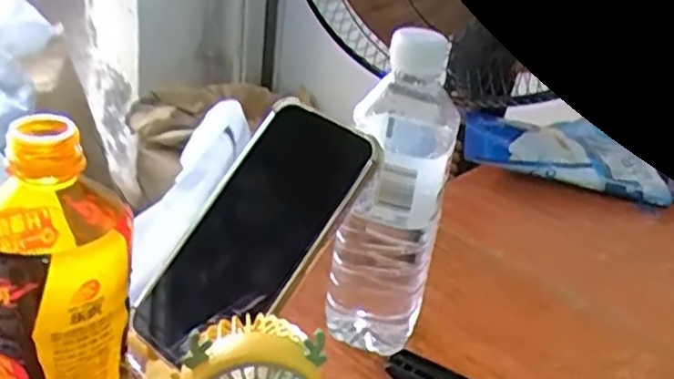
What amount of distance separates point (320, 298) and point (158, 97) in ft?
3.287

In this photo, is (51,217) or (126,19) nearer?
(51,217)

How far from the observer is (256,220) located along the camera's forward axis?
0.418m

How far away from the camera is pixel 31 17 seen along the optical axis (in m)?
1.325

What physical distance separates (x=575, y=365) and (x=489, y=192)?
25.2cm

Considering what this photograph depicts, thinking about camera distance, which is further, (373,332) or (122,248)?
(373,332)

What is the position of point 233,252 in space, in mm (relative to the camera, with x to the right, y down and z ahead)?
(-60, 37, 417)

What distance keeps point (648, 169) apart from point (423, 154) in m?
0.438

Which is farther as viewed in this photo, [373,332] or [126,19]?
[126,19]

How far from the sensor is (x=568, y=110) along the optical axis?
0.896 meters

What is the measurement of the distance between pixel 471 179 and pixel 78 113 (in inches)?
36.86

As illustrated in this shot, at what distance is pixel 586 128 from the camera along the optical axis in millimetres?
850

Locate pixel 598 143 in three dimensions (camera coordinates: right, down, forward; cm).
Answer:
(29.2, -5.1, 79.6)

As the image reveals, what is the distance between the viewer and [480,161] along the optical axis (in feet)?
2.501

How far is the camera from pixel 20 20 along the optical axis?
1.278m

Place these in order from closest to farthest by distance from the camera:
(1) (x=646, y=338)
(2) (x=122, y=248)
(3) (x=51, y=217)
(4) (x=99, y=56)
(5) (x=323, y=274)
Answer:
(2) (x=122, y=248)
(3) (x=51, y=217)
(5) (x=323, y=274)
(1) (x=646, y=338)
(4) (x=99, y=56)

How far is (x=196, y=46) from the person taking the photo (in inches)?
66.00

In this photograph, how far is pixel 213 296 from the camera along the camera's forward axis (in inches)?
15.99

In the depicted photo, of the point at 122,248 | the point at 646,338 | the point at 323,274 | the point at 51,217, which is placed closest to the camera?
the point at 122,248

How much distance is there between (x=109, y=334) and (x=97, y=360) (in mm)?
13

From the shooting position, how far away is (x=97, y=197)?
35.5 cm

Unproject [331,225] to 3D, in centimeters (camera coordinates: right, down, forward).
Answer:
(-0.3, 2.0, 40.2)

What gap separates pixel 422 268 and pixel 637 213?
381 mm
